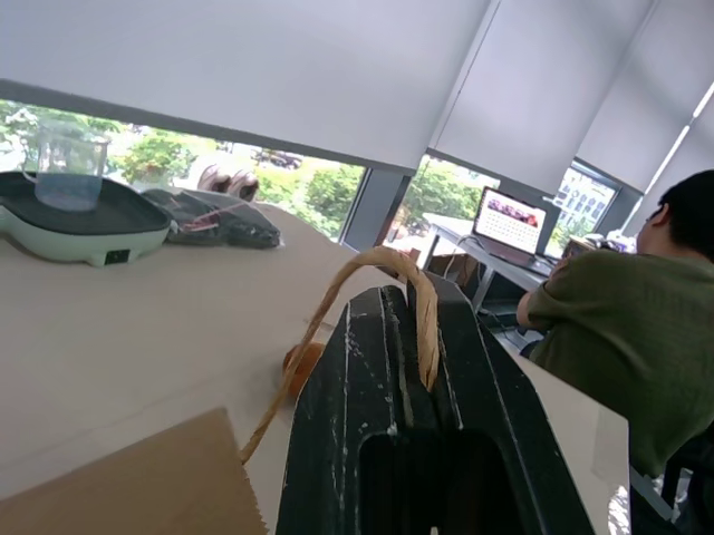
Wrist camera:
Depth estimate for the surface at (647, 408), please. 88.3 centimeters
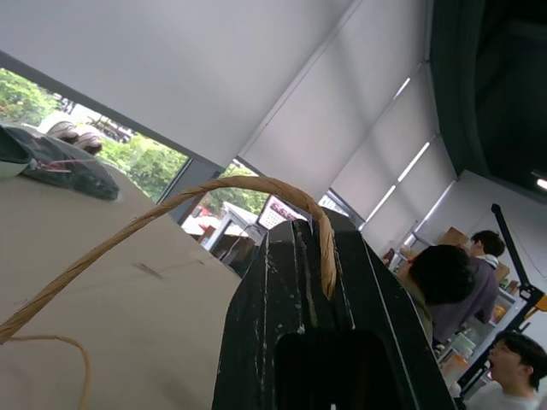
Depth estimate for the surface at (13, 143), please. 52.9 centimeters
